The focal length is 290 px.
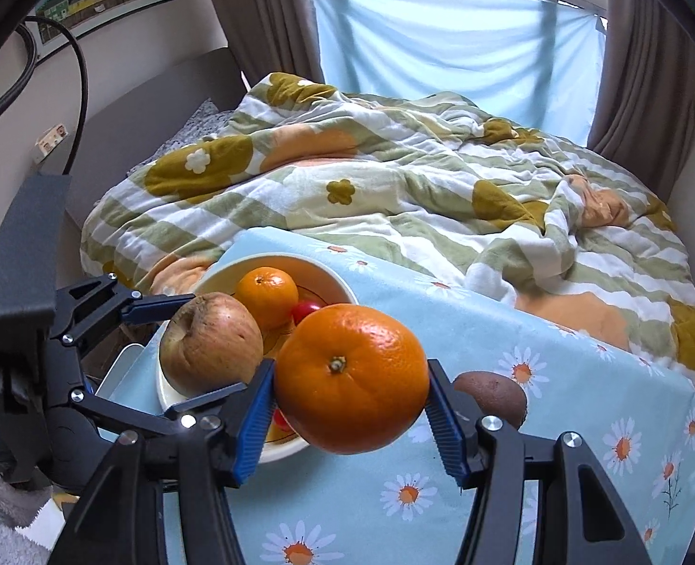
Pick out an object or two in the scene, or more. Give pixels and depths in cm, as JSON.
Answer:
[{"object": "brown fruit", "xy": [492, 394], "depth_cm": 18.2}, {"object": "light blue daisy tablecloth", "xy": [560, 371], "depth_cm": 20.9}, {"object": "apple", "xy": [211, 343], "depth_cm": 14.8}, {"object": "bowl", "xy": [328, 277], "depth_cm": 26.5}]

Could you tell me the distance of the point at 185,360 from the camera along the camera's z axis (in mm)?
143

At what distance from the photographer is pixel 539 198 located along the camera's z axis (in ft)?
1.990

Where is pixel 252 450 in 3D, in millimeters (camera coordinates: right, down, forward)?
(-30, 52, 76)

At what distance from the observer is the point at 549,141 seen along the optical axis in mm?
739

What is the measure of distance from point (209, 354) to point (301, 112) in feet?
2.855

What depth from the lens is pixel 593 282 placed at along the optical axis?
1.469ft

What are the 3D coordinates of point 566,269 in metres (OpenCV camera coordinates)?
(0.435, -0.030, 0.463)

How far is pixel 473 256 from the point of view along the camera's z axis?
0.524m

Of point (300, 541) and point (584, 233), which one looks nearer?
point (300, 541)

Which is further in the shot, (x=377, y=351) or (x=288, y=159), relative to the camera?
(x=288, y=159)

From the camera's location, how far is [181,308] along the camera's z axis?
174mm

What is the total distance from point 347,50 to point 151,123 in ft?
3.142

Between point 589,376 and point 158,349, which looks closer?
point 589,376

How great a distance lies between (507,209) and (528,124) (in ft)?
2.920

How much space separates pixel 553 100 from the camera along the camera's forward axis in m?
0.868

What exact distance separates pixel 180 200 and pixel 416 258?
0.656m

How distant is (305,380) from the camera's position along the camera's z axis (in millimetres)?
96
